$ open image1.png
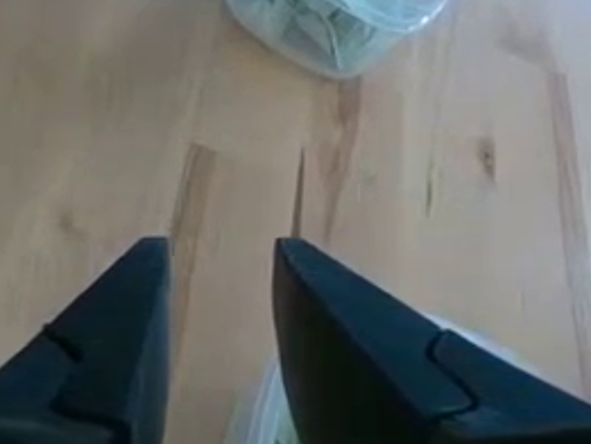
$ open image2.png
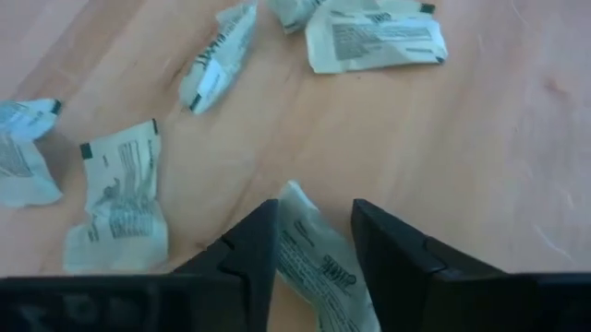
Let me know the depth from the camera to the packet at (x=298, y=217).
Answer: 10.6 centimetres
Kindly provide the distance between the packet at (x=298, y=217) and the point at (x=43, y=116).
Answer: 11.5 centimetres
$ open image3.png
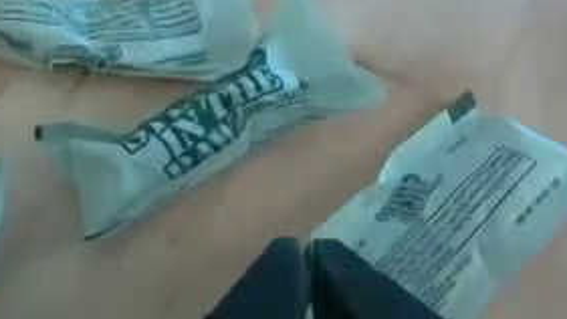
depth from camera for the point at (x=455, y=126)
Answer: 12.8 centimetres
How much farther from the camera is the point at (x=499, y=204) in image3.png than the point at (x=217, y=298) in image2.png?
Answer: 8.1 centimetres
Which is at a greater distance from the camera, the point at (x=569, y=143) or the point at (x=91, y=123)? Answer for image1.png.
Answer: The point at (x=569, y=143)
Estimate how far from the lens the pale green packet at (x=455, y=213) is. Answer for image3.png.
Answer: 11.8 centimetres
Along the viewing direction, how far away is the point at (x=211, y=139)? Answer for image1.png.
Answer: 27.4 centimetres
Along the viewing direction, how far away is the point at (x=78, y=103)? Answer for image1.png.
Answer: 25.4 centimetres
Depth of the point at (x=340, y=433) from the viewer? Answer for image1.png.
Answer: 8.7 centimetres
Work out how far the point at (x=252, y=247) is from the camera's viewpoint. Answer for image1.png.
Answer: 26.1 centimetres
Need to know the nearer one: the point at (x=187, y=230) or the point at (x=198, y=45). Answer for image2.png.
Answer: The point at (x=187, y=230)
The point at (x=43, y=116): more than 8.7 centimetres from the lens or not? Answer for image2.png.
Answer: Yes
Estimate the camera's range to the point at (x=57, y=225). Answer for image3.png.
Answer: 11.3 centimetres
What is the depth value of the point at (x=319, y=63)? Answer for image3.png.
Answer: 12.2 centimetres
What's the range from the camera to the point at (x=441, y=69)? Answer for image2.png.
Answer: 12.9 centimetres
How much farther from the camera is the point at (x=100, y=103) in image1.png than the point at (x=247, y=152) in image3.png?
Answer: 13.4 centimetres
